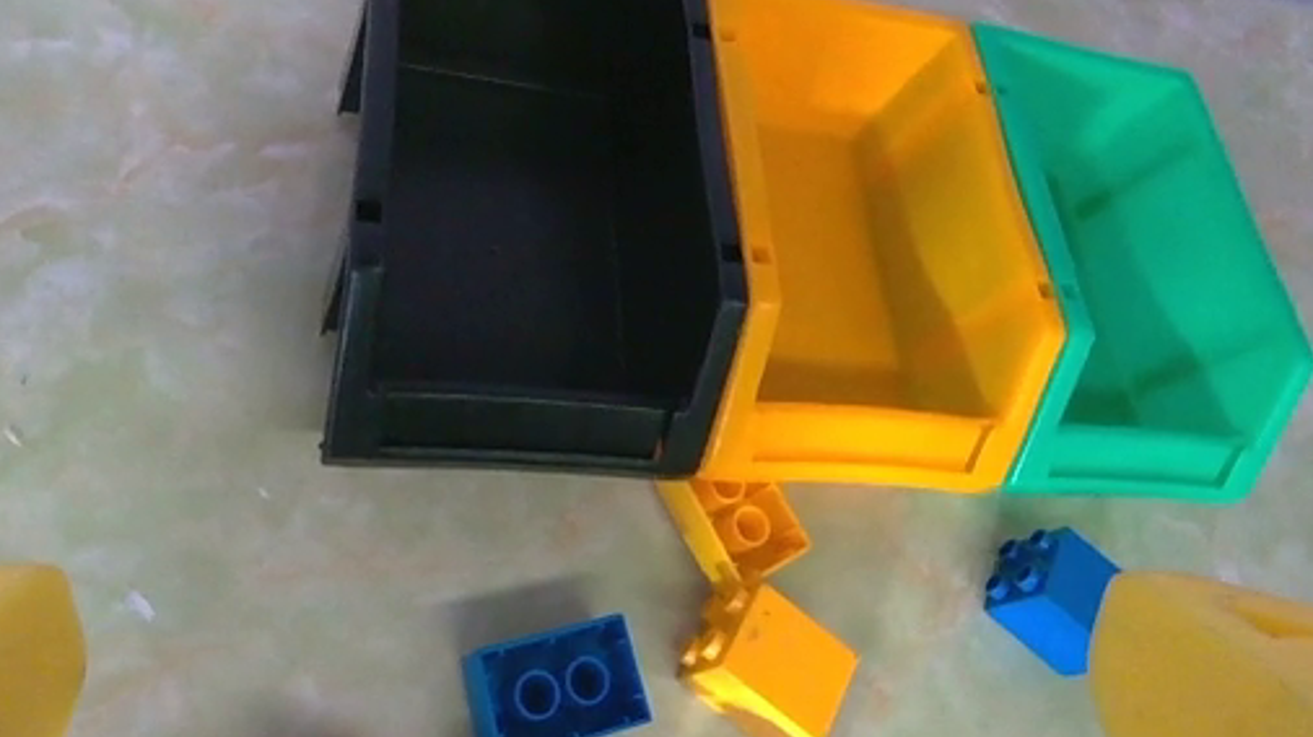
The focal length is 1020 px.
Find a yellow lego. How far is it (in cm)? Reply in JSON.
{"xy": [738, 528], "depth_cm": 33.7}
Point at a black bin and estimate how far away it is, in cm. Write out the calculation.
Position in the image: (533, 426)
Endpoints: (354, 178), (731, 206)
Span in pixels = sqrt((731 - 354)**2 + (206 - 178)**2) = 378 px
Actual span ~ 11.9 cm
Depth = focal length * actual span / span in pixels = 1020 * 11.9 / 378 = 32.1 cm
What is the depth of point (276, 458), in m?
0.320
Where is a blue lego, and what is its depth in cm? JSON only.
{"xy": [556, 688], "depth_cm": 29.4}
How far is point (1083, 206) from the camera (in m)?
0.488
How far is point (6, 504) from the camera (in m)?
0.289
